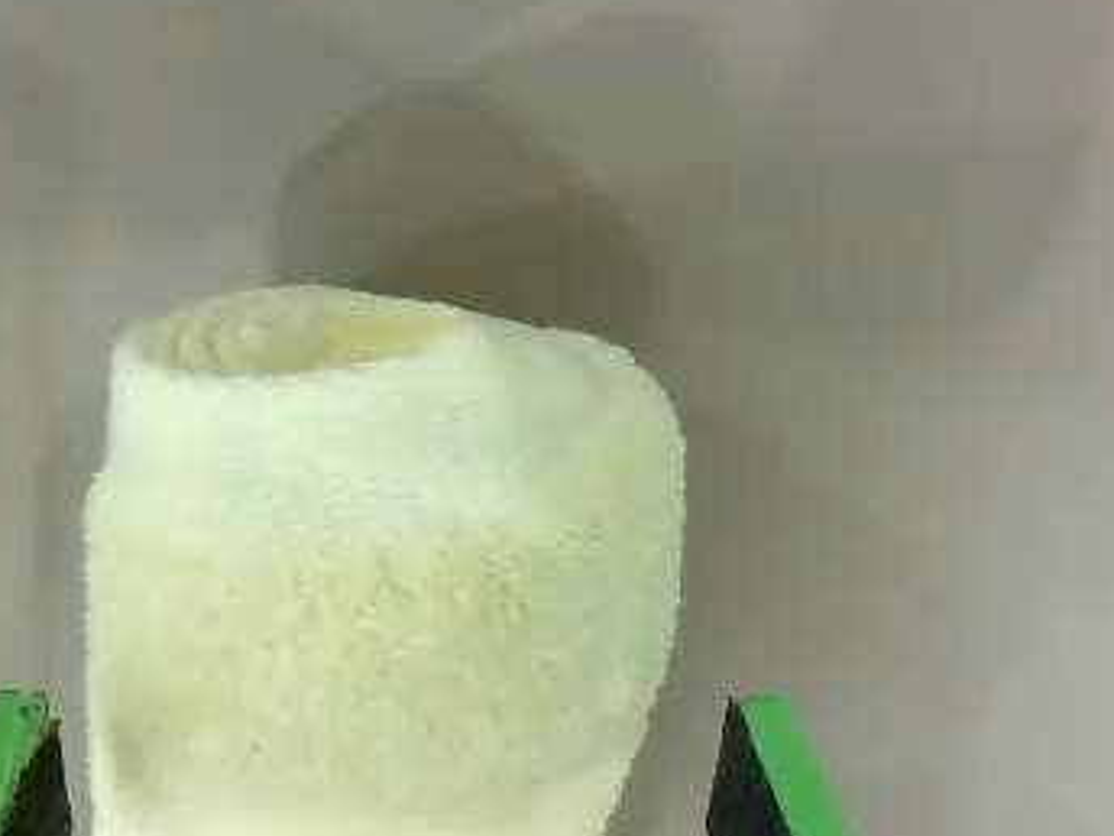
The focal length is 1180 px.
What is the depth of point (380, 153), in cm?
17.4
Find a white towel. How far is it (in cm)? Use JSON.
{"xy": [386, 516], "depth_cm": 12.4}
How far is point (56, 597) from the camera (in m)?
0.215
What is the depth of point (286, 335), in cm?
14.0
